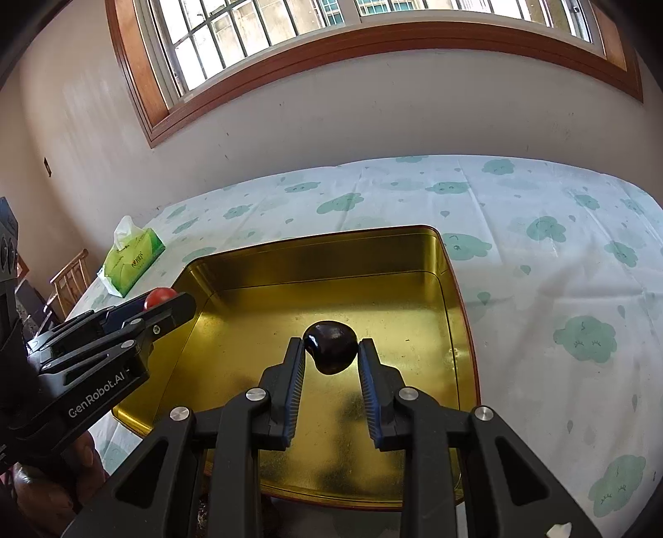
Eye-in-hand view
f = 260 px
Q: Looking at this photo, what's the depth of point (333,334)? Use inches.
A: 4.6 inches
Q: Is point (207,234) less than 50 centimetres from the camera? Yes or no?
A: Yes
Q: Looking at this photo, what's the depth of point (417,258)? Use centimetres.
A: 19.8 centimetres
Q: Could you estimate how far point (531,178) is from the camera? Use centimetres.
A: 28.3 centimetres
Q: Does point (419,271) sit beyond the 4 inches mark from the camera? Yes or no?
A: Yes
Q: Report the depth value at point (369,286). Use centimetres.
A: 21.6 centimetres
